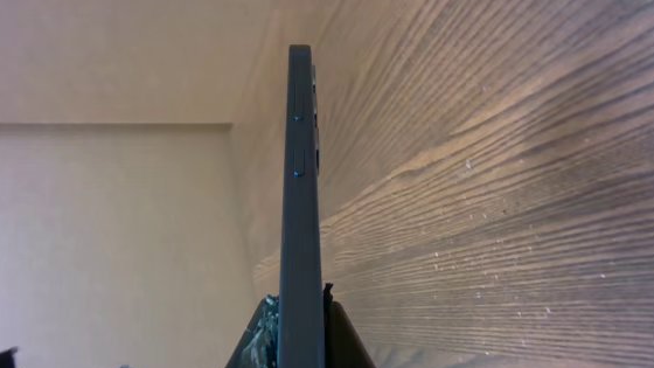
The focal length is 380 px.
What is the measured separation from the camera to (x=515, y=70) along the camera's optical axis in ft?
0.787

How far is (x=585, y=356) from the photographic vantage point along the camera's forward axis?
0.218 metres

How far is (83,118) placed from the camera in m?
0.833

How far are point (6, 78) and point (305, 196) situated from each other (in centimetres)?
84.6

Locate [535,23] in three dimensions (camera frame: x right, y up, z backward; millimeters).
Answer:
(123, 94, -225)

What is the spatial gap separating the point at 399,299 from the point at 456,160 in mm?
157

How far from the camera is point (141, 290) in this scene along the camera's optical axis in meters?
0.856

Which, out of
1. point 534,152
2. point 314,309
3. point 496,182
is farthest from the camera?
point 496,182

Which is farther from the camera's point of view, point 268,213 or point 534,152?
point 268,213

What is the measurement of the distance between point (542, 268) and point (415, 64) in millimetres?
186

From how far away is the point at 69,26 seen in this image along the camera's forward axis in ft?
1.914

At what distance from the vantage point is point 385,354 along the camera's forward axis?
0.406 meters

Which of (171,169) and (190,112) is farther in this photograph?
(171,169)

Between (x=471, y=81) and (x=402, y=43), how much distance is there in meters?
0.090

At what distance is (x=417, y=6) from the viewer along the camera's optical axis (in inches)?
12.39

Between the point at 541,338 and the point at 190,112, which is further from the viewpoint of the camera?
the point at 190,112

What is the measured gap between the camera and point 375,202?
401 millimetres

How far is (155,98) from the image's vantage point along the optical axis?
0.820m

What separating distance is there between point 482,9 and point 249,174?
27.09 inches

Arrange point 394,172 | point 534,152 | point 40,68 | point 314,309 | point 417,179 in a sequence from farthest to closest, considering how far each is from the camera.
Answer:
point 40,68
point 394,172
point 417,179
point 534,152
point 314,309

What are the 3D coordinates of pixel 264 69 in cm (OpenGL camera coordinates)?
(-11.7, 21.4, -70.3)

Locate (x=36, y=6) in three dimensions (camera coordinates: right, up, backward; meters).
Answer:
(-0.430, 0.263, -0.537)

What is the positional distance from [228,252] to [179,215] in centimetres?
15.6
